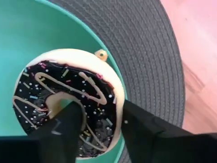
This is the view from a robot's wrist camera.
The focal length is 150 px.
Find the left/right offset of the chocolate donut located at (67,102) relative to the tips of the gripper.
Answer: left: 2.4cm
